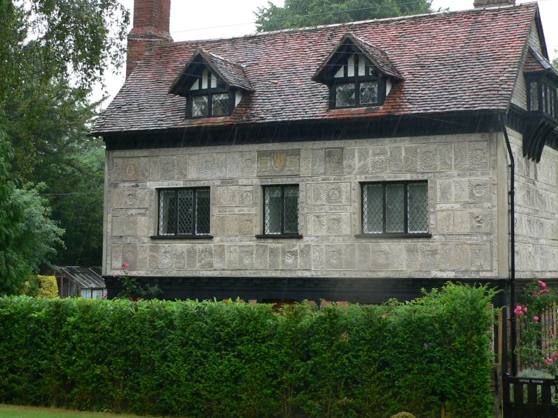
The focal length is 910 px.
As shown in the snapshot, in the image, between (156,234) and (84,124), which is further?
(84,124)

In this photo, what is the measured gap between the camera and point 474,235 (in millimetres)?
21918

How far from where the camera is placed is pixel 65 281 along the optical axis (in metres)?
47.4

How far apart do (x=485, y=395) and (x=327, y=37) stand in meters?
14.0

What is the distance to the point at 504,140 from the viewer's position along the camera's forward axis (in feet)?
72.2

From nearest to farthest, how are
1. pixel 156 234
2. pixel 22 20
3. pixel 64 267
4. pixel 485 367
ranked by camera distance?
1. pixel 485 367
2. pixel 22 20
3. pixel 156 234
4. pixel 64 267

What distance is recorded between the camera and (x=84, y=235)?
5007 centimetres

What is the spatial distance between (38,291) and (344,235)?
723 inches

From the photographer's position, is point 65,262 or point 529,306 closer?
point 529,306

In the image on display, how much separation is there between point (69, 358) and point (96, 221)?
101 feet

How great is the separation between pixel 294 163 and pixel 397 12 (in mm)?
27332

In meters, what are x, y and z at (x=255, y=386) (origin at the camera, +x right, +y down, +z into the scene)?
(-0.45, 3.49, 17.84)

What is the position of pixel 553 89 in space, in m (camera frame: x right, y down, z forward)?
(7.69, -3.37, 25.37)

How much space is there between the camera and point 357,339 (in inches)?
680

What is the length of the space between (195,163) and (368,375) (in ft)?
33.6

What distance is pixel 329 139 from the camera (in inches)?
938

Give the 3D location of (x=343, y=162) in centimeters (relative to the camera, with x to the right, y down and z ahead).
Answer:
(167, -121, 2362)

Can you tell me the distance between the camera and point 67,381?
64.9ft

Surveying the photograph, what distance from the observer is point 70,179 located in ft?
159

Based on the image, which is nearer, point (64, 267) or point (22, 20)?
point (22, 20)

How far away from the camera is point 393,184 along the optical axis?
23193 millimetres

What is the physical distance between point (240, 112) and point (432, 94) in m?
5.43

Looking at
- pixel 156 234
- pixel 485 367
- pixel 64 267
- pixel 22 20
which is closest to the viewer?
pixel 485 367
